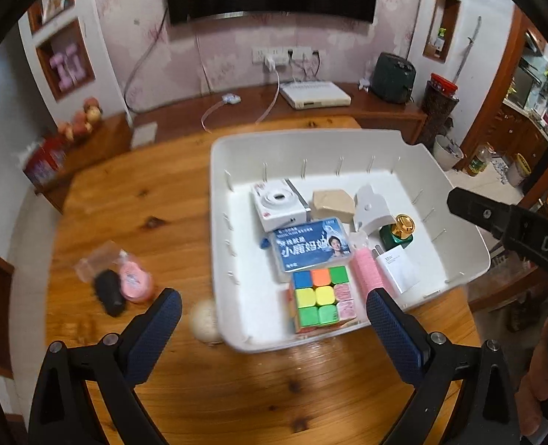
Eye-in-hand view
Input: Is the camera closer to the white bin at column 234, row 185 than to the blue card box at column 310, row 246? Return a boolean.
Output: False
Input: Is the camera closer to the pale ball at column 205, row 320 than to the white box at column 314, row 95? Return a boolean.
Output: True
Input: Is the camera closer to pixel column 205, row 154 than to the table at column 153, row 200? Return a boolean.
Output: False
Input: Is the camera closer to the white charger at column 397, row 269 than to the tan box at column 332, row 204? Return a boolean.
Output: True
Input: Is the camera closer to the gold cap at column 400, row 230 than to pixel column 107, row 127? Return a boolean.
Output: True
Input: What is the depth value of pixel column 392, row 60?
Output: I'd say 915 millimeters.
